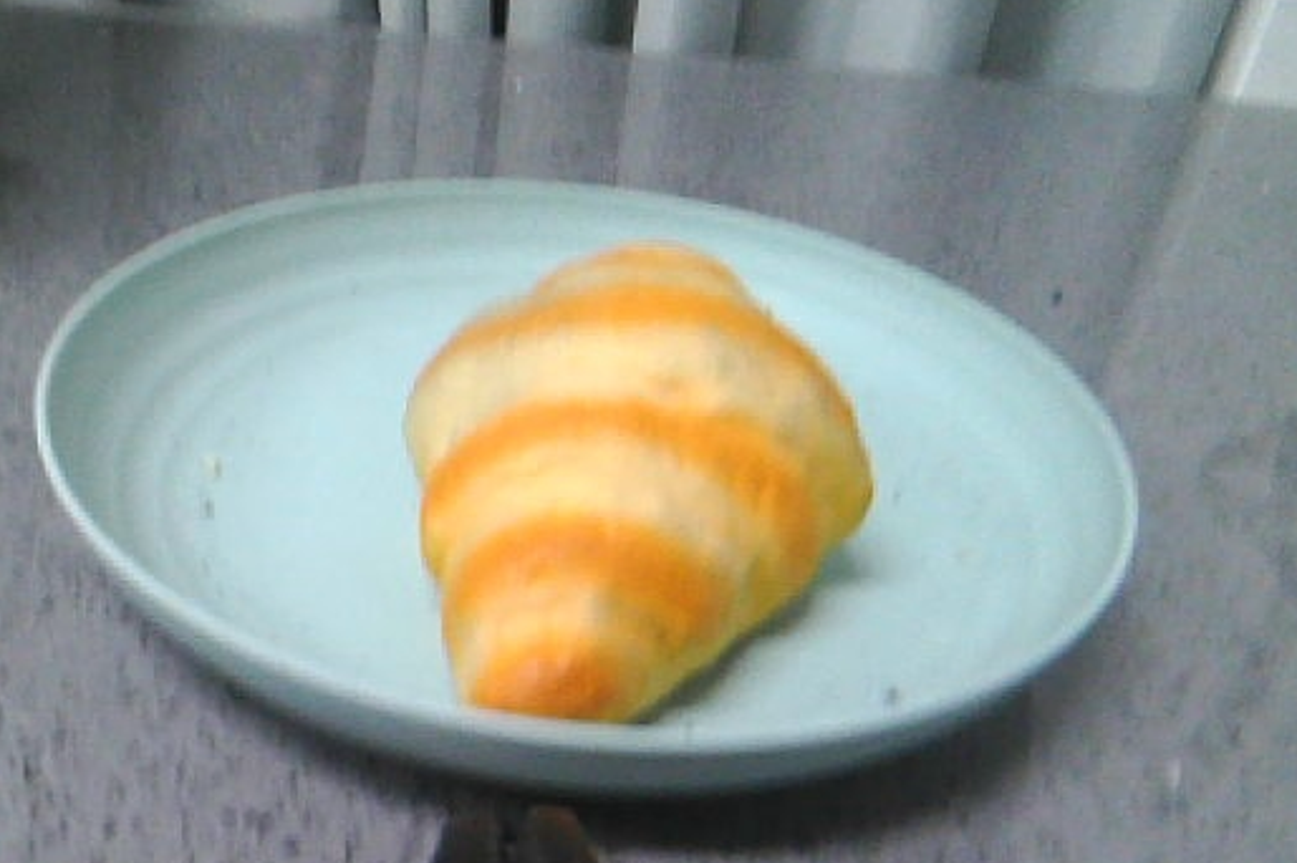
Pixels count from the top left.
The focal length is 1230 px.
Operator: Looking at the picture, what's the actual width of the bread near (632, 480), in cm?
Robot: 8
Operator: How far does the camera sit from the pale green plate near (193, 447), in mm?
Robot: 253
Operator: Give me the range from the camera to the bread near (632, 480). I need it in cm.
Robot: 19
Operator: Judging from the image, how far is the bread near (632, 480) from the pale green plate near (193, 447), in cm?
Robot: 10
